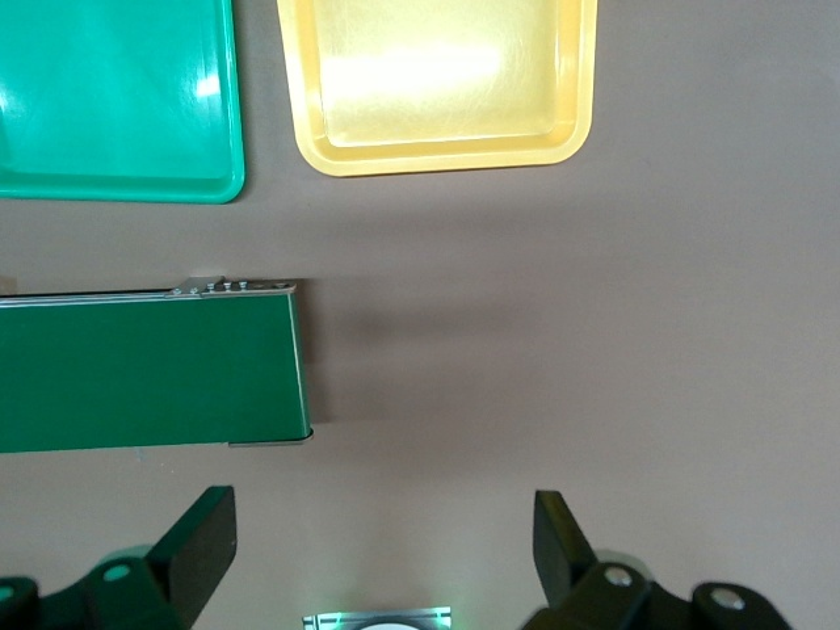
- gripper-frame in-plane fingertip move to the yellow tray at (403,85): 0.4 centimetres to the left; 23.4 centimetres up.
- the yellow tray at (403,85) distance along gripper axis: 32.6 centimetres.
